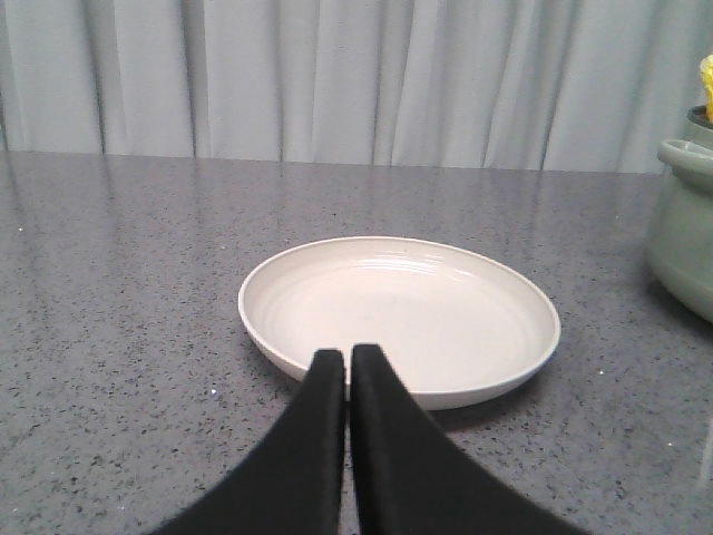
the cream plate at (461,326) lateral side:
Right
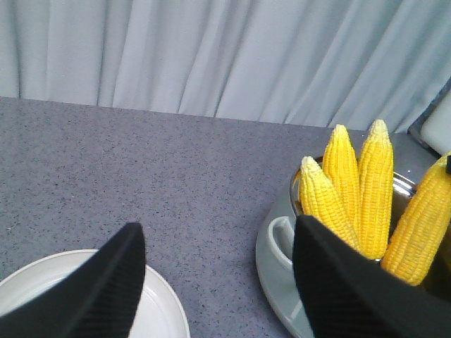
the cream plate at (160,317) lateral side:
Left
